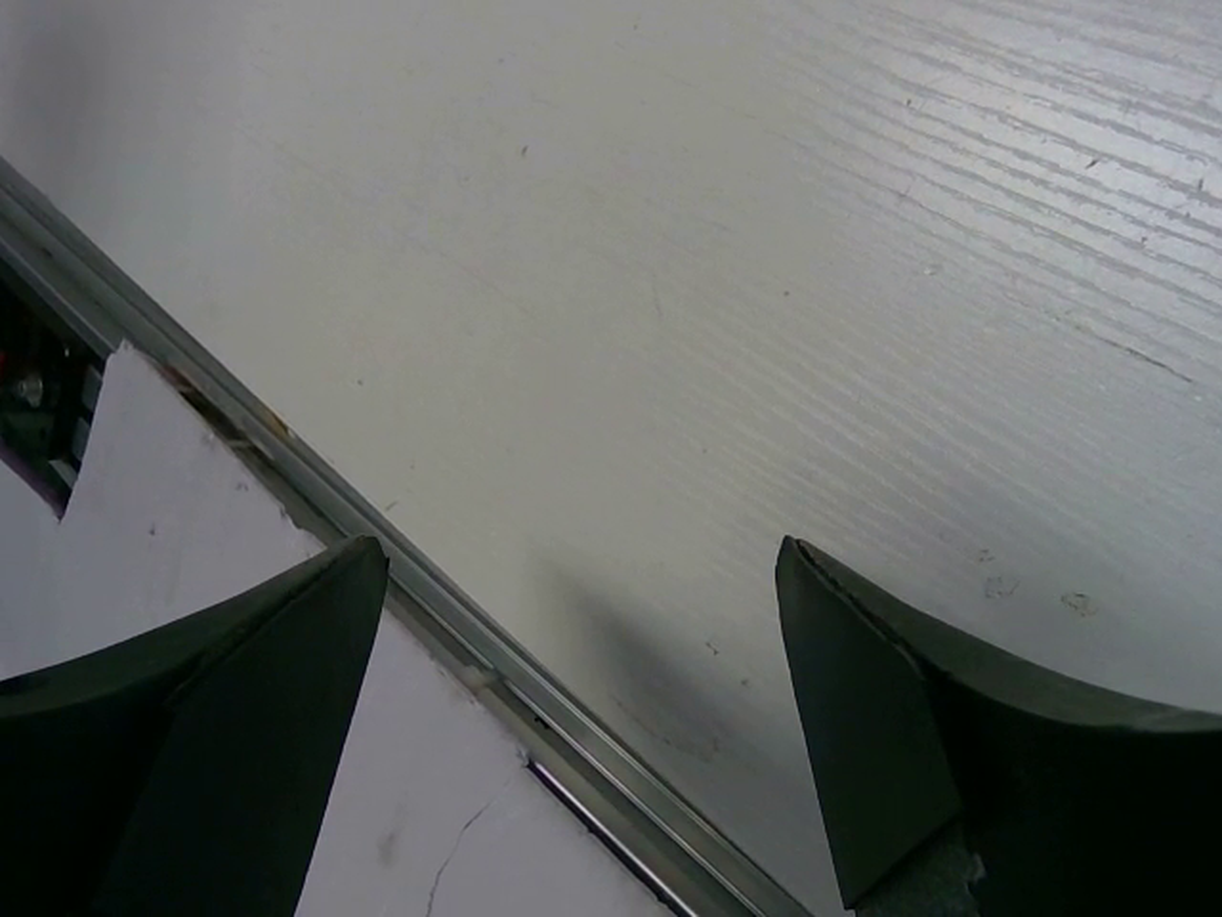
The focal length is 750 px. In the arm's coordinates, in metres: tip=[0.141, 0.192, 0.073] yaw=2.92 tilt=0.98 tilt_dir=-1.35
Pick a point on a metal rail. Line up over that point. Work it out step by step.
Metal rail: pixel (642, 820)
Where the gripper would land: (710, 524)
Offset right in the picture ≈ -0.021 m
Offset up in the picture ≈ -0.089 m
Picture right, in the arm's axes = (cos(yaw), sin(yaw)) = (cos(2.92), sin(2.92)) = (-0.976, 0.220)
Picture up, in the arm's axes = (-sin(yaw), cos(yaw)) = (-0.220, -0.976)
Move = offset right * picture right + offset up * picture up = -0.021 * (-0.976, 0.220) + (-0.089) * (-0.220, -0.976) = (0.040, 0.082) m
Goal = tip + move = (0.141, 0.192) + (0.040, 0.082) = (0.181, 0.274) m
Distance to move = sqrt(0.040^2 + 0.082^2) = 0.091 m
Already lined up (within 0.02 m)? 0.091 >= 0.02, so no
